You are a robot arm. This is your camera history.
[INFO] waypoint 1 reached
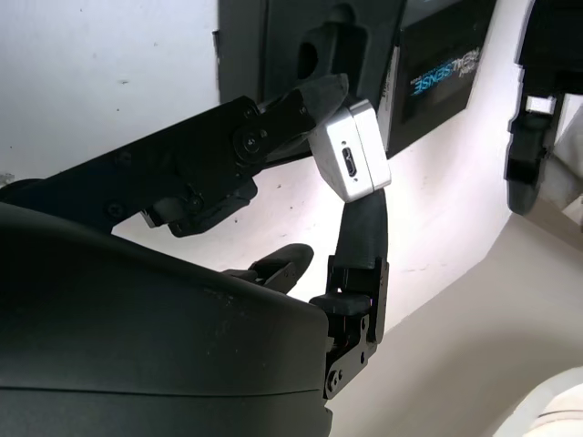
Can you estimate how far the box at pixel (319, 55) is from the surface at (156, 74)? Close to 3 inches.
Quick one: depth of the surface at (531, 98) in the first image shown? 10 inches, roughly.
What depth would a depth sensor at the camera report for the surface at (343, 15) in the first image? About 6 inches from the camera.
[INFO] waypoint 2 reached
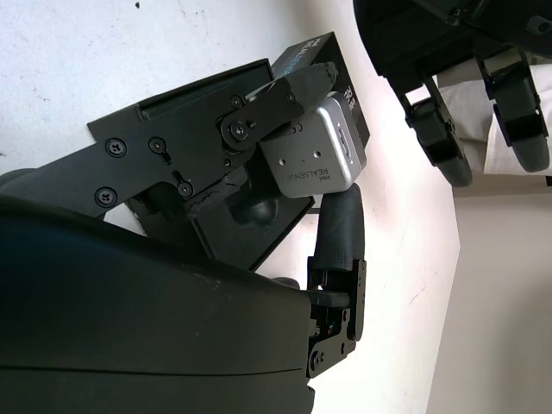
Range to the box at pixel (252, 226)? Maybe 7 inches.
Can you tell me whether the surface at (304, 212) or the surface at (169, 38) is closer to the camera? The nearer one is the surface at (169, 38).
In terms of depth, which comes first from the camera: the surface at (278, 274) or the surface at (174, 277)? Closer: the surface at (174, 277)
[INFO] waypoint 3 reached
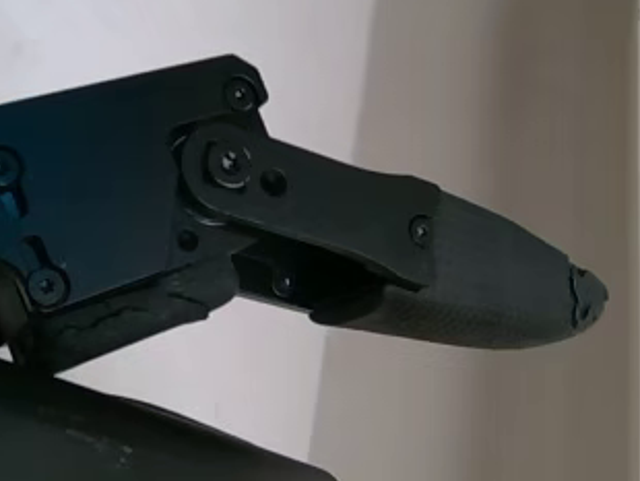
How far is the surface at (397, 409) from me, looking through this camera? 29 inches, roughly.
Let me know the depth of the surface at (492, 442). The surface at (492, 442) sits about 27 inches away.
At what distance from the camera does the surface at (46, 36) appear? Maybe 13 inches.
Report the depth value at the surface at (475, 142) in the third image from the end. 18 inches from the camera.
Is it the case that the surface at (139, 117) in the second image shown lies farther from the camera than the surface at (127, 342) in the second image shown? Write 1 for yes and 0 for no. 1
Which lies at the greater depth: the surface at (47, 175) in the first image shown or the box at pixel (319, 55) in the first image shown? I think the box at pixel (319, 55) in the first image shown.
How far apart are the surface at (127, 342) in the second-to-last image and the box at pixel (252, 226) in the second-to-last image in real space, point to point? Approximately 4 inches.
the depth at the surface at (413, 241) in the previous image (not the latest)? 22 inches from the camera.
